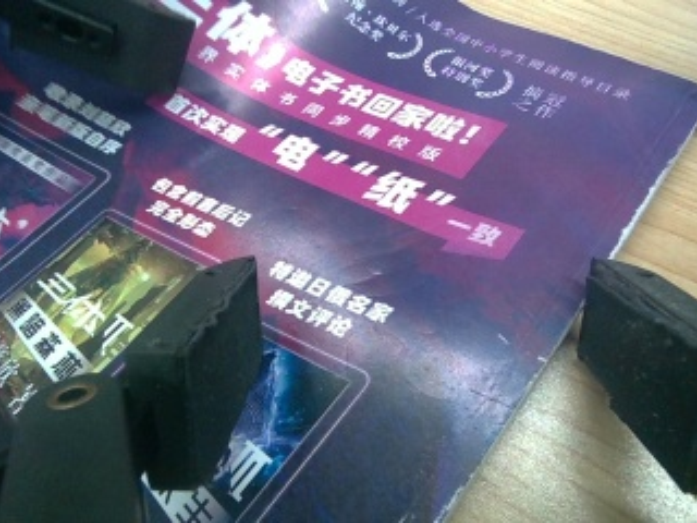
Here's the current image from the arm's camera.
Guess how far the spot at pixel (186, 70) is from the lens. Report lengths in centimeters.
15.3 centimeters
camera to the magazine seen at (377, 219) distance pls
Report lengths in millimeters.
119 millimeters
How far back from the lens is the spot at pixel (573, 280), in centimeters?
10.2 centimeters
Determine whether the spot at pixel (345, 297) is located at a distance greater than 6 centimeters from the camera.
yep
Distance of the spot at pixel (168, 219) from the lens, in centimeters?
12.9 centimeters
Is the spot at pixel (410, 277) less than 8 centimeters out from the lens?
nope
